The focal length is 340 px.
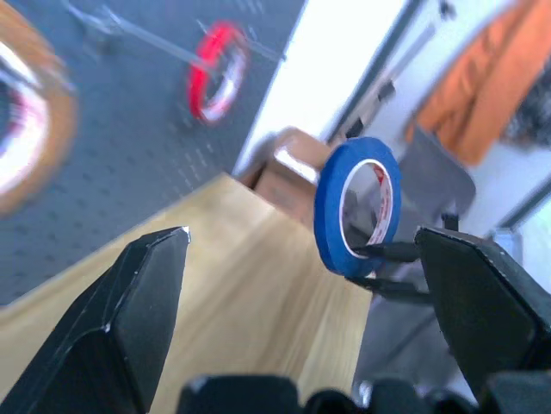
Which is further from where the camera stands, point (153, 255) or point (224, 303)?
point (224, 303)

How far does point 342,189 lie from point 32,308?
0.255 metres

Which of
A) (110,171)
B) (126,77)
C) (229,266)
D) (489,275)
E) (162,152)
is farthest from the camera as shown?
(229,266)

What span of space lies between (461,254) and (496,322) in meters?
0.018

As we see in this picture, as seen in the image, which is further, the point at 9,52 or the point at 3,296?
the point at 3,296

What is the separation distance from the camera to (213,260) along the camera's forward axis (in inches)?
15.52

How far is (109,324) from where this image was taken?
0.198 ft

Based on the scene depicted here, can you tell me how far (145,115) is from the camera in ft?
0.919

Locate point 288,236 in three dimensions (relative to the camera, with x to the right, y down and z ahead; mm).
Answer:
(17, 40, 499)

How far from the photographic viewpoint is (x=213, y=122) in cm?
40.7

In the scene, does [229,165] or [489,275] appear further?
[229,165]

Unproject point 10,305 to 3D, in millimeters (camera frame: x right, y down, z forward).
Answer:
(-205, 74, 257)

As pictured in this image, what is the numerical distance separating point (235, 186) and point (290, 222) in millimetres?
102

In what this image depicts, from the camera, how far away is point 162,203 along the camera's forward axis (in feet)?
1.318

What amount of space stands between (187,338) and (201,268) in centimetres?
8.5

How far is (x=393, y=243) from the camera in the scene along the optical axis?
0.262 meters

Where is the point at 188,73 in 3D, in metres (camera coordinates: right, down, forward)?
(-0.079, -0.121, 0.300)

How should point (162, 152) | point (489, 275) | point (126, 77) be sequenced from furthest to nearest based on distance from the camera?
point (162, 152) > point (126, 77) > point (489, 275)

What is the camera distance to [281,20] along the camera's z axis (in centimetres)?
41.3

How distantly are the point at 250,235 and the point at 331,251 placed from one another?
23.2 centimetres

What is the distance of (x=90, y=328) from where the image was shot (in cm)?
5.9

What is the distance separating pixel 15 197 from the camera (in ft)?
0.678

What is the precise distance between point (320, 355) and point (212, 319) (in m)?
0.125
